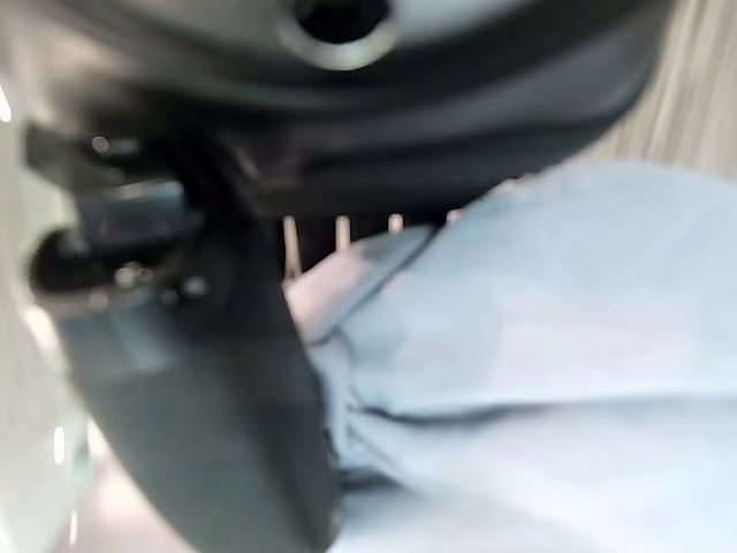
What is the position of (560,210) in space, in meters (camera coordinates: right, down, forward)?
(0.053, -0.022, 0.096)

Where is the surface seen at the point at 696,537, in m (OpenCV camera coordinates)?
(0.080, 0.061, 0.082)

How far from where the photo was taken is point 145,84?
0.165 feet

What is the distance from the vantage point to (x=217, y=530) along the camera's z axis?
67 mm

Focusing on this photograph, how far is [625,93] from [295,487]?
9.7cm

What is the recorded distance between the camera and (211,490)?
6.4 centimetres

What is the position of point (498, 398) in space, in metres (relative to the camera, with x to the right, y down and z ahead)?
(0.033, 0.027, 0.087)

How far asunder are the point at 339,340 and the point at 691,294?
92 mm

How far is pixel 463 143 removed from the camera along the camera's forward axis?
2.62 inches

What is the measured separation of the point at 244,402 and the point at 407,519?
0.184ft

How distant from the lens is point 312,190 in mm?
73

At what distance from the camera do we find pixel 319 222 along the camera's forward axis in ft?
0.344

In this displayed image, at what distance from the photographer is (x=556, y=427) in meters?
0.085

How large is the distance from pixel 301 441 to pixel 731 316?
0.357ft

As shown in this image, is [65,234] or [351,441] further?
[351,441]

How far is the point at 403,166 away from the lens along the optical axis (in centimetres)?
7.1

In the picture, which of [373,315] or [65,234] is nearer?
[65,234]

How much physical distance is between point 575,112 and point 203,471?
0.092 m

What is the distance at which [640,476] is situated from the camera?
8.3 centimetres

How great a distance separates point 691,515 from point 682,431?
0.068ft
